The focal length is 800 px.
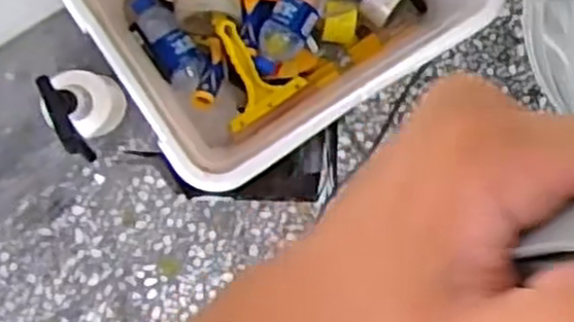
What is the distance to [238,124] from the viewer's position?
1.081m

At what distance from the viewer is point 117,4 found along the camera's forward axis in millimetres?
1005

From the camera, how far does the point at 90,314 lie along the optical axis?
1.130 m

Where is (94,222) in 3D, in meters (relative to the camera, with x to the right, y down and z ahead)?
(-0.261, 0.084, 1.130)

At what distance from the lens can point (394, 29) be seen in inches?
45.83

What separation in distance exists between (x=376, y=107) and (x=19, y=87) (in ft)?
1.614

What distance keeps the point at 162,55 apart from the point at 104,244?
0.910ft

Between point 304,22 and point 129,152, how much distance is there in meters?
0.299

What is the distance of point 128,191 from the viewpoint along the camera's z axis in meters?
1.122

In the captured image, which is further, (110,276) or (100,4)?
(110,276)

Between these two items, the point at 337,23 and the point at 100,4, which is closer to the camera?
the point at 100,4

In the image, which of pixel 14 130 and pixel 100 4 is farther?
pixel 14 130

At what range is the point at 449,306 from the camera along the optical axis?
0.177 m

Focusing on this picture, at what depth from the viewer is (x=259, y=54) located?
42.84 inches

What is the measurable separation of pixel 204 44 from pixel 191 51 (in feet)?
0.065

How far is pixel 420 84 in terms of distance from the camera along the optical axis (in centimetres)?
118.4

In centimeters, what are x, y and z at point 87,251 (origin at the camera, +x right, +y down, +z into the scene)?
(-26.8, 12.2, 112.1)

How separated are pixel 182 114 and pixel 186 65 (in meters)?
0.068

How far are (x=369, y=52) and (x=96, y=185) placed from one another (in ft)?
1.387

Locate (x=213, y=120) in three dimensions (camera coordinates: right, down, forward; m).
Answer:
(-0.097, -0.054, 1.078)

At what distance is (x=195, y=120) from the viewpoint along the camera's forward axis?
108.2 centimetres
